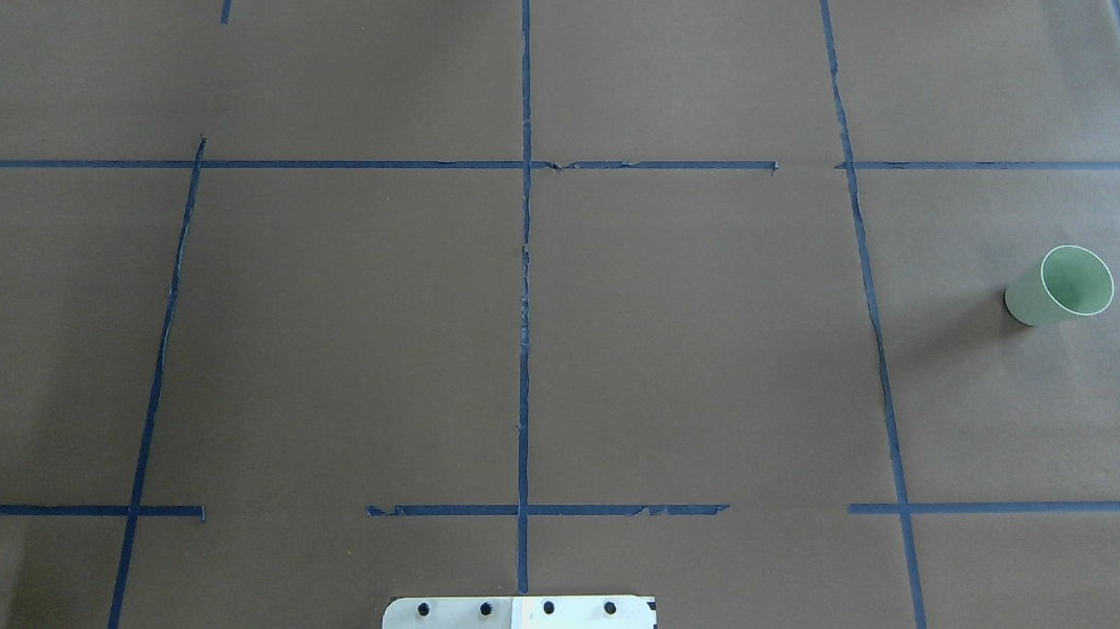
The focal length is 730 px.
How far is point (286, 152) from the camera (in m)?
0.898
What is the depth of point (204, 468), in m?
0.765
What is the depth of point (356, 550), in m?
0.741
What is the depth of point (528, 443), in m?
0.780
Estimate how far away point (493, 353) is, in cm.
81.7
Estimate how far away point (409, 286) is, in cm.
84.2
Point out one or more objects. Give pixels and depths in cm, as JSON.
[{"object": "green cup", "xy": [1071, 279], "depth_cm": 80.7}]
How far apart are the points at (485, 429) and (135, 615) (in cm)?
38.2
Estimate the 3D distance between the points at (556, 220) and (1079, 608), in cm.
66.6
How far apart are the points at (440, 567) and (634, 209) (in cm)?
44.9
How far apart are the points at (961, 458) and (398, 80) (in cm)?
78.7
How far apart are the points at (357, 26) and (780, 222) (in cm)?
60.2
